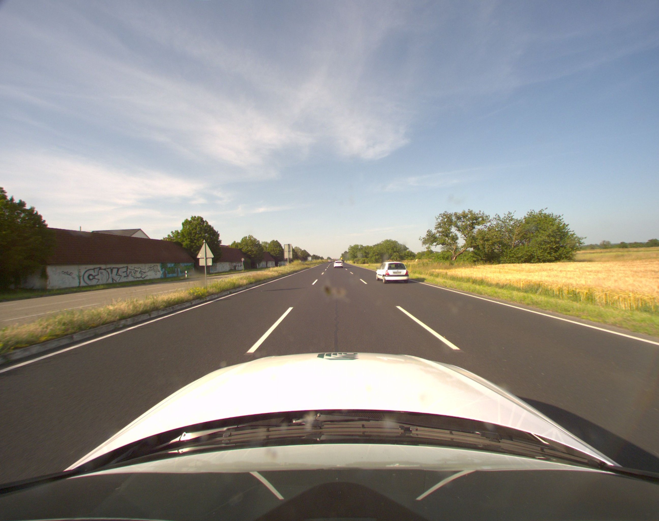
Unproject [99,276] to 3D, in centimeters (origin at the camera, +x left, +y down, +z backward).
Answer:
(2800, 201, -2946)

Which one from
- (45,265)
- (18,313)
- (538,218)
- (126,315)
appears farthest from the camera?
(538,218)

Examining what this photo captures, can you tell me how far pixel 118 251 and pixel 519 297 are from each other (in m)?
43.3

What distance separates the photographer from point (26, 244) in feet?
69.1

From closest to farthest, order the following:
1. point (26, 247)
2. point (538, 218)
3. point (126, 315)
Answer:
point (126, 315) < point (26, 247) < point (538, 218)

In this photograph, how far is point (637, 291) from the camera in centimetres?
842

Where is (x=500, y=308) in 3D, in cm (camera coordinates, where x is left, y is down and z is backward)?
(-508, 149, -751)

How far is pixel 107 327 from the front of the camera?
5.70 metres

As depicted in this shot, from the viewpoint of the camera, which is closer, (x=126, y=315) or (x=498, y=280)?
(x=126, y=315)

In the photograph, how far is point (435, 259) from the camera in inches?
1559

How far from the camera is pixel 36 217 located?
22.2m

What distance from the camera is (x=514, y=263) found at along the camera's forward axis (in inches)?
1301

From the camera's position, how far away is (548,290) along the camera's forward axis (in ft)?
36.8

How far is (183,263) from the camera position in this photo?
45.4m

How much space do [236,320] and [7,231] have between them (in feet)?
98.5

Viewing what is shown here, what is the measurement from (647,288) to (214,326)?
14.0 metres

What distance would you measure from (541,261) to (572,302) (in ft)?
104

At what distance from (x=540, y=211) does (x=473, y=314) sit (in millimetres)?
35958

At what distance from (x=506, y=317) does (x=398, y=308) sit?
2.79 meters

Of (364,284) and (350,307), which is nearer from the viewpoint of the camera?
(350,307)

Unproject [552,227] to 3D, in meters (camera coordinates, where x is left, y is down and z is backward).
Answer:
(-27.93, -3.99, -31.60)

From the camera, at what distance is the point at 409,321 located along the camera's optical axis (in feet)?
20.2

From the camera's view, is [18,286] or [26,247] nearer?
[26,247]
